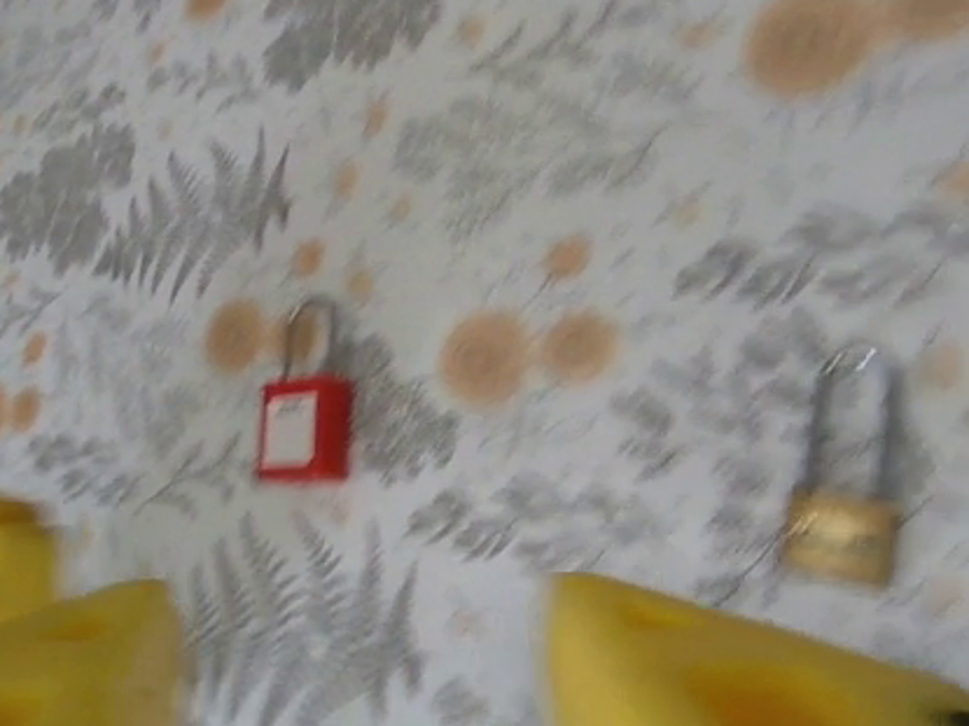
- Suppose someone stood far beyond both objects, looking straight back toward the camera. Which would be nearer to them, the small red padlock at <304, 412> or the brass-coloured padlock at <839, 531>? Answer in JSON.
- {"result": "the small red padlock"}
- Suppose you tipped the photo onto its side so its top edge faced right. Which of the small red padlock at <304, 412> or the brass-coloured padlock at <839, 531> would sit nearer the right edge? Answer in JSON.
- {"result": "the small red padlock"}
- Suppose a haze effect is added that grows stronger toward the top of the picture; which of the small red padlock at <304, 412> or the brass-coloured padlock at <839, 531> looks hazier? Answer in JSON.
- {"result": "the small red padlock"}
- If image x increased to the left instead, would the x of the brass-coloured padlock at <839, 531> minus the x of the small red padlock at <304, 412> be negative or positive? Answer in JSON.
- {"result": "negative"}
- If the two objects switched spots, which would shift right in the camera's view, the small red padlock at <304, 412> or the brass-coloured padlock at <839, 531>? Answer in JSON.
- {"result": "the small red padlock"}
